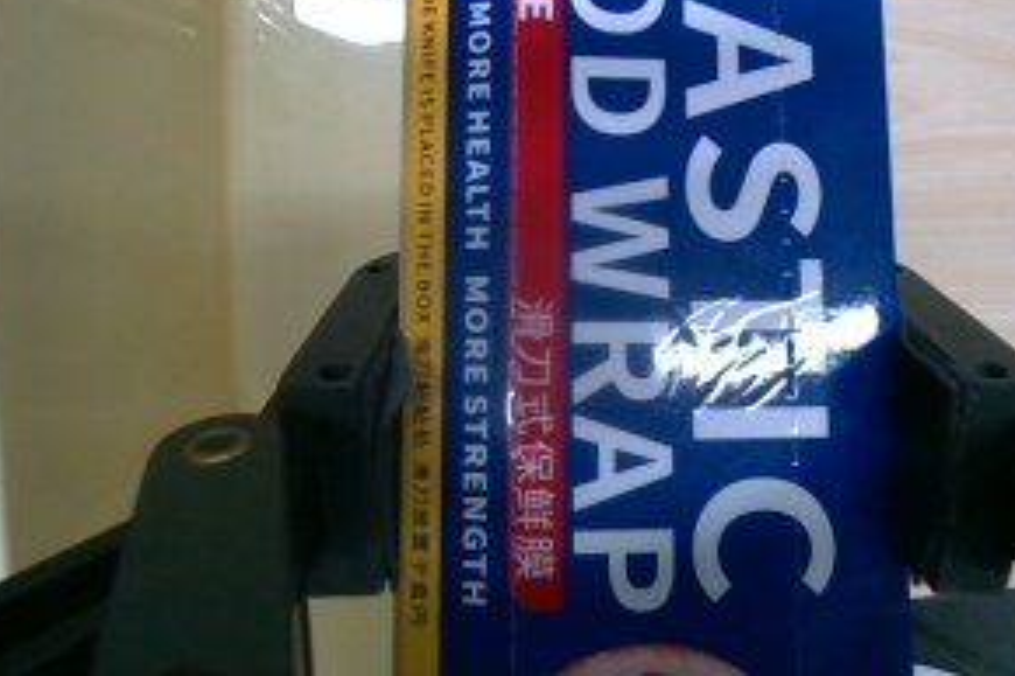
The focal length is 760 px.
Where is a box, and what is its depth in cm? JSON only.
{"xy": [649, 239], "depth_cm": 8.4}
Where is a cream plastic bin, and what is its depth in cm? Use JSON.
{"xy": [155, 54], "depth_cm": 22.6}
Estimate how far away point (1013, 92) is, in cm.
33.6
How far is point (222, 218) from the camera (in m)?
0.280
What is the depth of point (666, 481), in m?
0.080
